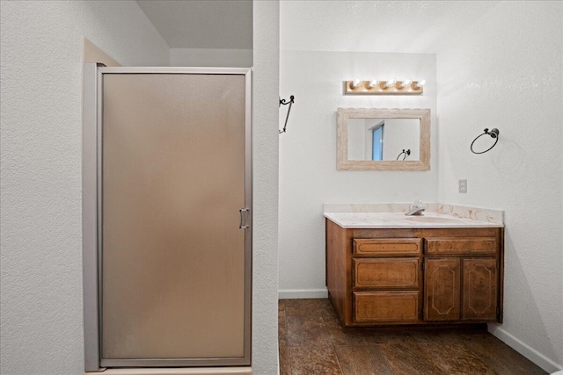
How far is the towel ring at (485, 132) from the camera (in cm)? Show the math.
Opposite edges: (472, 153), (498, 129)
True span: about 26.5 cm
Apparent span = sqrt((498 - 472)^2 + (153 - 129)^2) = 35 px
Focal length: about 300 px
Depth = focal length * true span / apparent span = 300 * 26.5 / 35 = 227.1 cm
